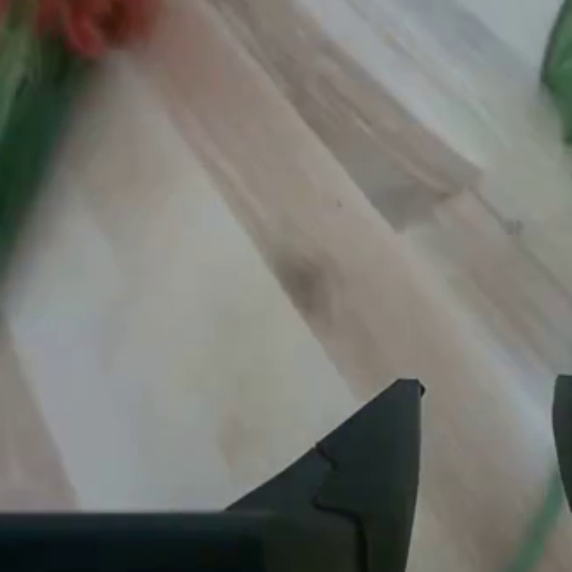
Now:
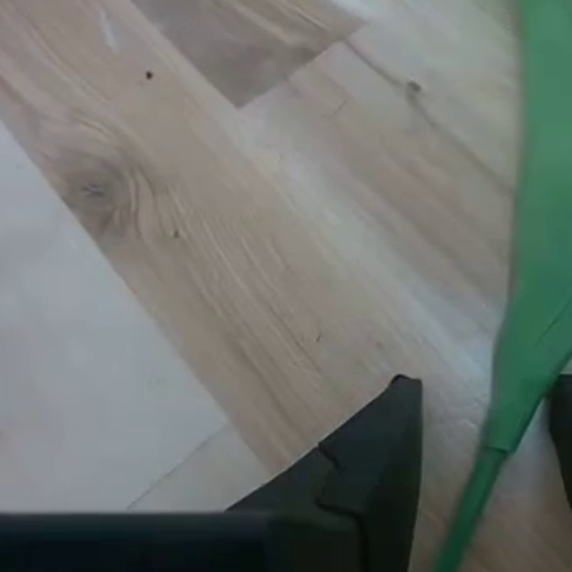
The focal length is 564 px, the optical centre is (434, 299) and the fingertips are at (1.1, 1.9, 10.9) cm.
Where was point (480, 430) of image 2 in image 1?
[546, 464]
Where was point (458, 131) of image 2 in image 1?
[545, 260]
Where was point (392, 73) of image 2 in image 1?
[501, 213]
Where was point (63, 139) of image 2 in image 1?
[280, 244]
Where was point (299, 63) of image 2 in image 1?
[438, 201]
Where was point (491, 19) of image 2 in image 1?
[571, 179]
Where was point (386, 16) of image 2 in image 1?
[497, 169]
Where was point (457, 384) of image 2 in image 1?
[534, 433]
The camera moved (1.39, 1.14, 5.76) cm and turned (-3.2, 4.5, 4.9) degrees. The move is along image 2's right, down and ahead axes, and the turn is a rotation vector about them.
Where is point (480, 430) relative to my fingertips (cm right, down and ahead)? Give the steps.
In image 1: (546, 464)
Lens distortion: small
With the camera's turn undone = (546, 464) rotated by (3.2, -4.5, -4.9) degrees = (511, 420)
Parallax in x = 511 - 480 = 31 px
Pixels from centre = 511 - 434 = 77 px
Depth = (focal length * move right - pixels from centre * move ahead) / parallax = (564 * 1.39 - 77 * 5.76) / 31 = (783.96 - 443.52) / 31 = 340.44 / 31 = 11.0 cm
Right of the camera = (x - centre x) * depth / focal length = (480 - 434) * 11.0 / 564 = 0.9 cm
Down from the camera = (y - centre y) * depth / focal length = (430 - 299) * 11.0 / 564 = 2.6 cm
From the fingertips = (right, down, depth) - fingertips = (0.9, 2.6, 11.0) - (1.1, 1.9, 10.9) = (-0.2, 0.7, 0.1) cm
Would the fingertips close on that exact spot? yes
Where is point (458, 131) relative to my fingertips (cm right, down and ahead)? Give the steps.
In image 1: (545, 260)
Lens distortion: small
With the camera's turn undone = (545, 260) rotated by (3.2, -4.5, -4.9) degrees = (495, 221)
Parallax in y = 221 - 131 = 90 px
Pixels from centre = 221 - 299 = -78 px
Depth = (focal length * move down - pixels from centre * move ahead) / parallax = (564 * 1.14 - (-78) * 5.76) / 90 = (642.96 - (-449.28)) / 90 = 1092.24 / 90 = 12.1 cm
Right of the camera = (x - centre x) * depth / focal length = (458 - 434) * 12.1 / 564 = 0.5 cm
Down from the camera = (y - centre y) * depth / focal length = (131 - 299) * 12.1 / 564 = -3.6 cm
From the fingertips = (right, down, depth) - fingertips = (0.5, -3.6, 12.1) - (1.1, 1.9, 10.9) = (-0.6, -5.5, 1.2) cm
Would the fingertips close on that exact spot? no
